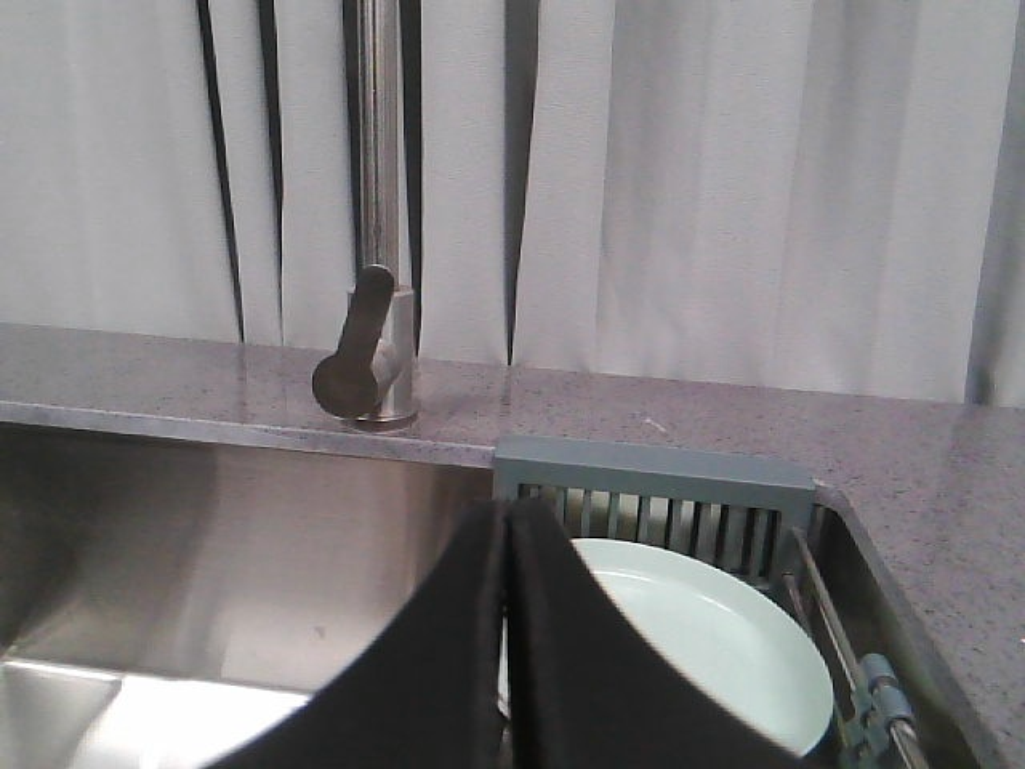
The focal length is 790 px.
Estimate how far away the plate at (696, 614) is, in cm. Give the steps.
True size: about 16.4 cm
Edges: (597, 538), (830, 717)
Apparent size = sqrt((830 - 597)^2 + (717 - 538)^2) = 294 px
Distance from the camera = focal length * true size / apparent size = 790 * 16.4 / 294 = 44.1 cm
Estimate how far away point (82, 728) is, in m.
0.530
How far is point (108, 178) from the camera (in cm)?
66.0
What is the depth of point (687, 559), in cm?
47.6
